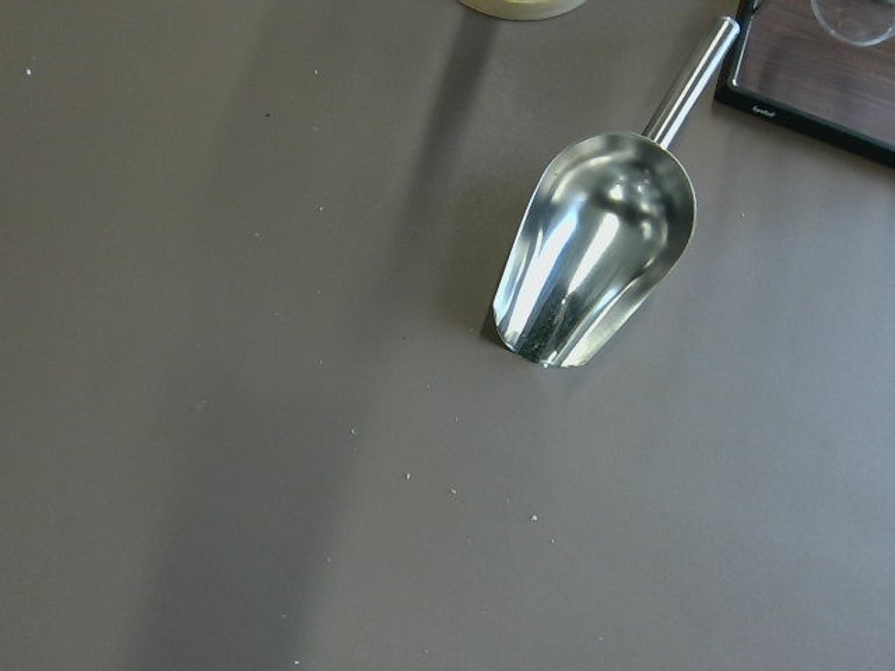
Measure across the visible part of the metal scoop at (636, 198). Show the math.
True size ≈ 9.0 cm
Opposite edges: (572, 145), (688, 241)
Apparent size = √((688 − 572)² + (241 − 145)²) = 151 px
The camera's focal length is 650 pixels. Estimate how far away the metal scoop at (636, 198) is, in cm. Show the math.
Depth = focal length × true size / apparent size = 650 × 9.0 / 151 = 38.7 cm
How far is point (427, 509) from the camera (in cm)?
38.6
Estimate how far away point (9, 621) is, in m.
0.353
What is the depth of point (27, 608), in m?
0.355
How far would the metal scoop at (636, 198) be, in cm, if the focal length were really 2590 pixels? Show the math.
Depth = focal length × true size / apparent size = 2590 × 9.0 / 151 = 154.4 cm
